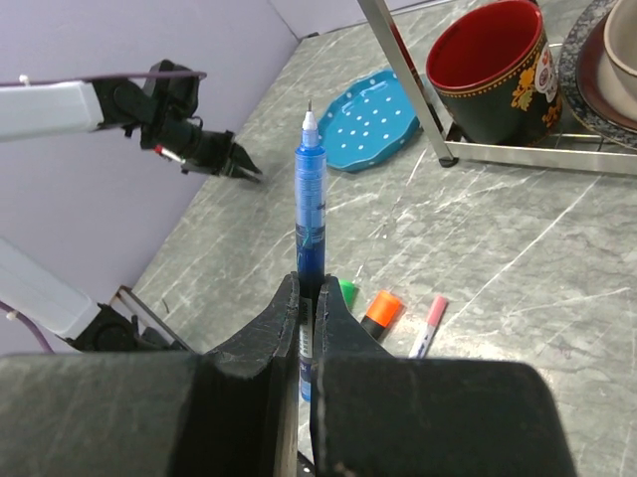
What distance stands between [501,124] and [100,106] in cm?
46.9

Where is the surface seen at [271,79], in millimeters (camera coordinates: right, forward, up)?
(-135, 957, 385)

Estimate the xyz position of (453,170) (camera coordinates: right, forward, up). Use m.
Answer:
(0.155, 0.475, 0.081)

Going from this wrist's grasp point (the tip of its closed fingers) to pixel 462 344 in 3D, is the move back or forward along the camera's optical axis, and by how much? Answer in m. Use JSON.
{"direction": "forward", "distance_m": 0.214}

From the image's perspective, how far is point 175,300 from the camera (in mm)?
680

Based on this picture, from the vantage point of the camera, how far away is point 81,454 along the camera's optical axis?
30mm

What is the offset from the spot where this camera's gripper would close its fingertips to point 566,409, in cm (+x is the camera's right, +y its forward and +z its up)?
(18.9, 14.5, -11.4)

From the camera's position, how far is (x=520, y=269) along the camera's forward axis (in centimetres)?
36.8

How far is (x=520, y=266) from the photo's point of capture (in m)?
0.37

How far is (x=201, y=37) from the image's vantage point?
0.82m

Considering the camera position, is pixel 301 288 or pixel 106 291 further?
pixel 106 291

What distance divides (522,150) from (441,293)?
0.17m

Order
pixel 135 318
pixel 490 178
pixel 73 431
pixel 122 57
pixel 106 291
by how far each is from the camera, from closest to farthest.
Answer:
pixel 73 431 → pixel 490 178 → pixel 135 318 → pixel 122 57 → pixel 106 291

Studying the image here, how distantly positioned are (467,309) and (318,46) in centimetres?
72.4

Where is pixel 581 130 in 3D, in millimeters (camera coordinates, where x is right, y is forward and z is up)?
(259, 391, 107)

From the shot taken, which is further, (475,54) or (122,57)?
(122,57)

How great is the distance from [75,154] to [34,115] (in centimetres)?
29.5

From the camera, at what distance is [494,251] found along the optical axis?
0.39 metres

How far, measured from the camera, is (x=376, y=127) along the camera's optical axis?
0.59 metres

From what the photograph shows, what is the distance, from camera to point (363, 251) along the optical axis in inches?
19.30

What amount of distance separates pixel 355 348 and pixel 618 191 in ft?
1.25

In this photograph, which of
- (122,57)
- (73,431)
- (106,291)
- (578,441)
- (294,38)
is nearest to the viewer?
(73,431)

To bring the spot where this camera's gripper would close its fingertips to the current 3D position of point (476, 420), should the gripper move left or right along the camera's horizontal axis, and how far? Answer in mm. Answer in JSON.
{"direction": "right", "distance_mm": 17}

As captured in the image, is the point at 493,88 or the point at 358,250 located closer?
the point at 493,88

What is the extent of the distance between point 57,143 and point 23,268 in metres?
0.34

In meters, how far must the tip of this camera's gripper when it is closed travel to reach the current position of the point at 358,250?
0.35

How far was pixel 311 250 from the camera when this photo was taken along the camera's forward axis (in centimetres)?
12.6
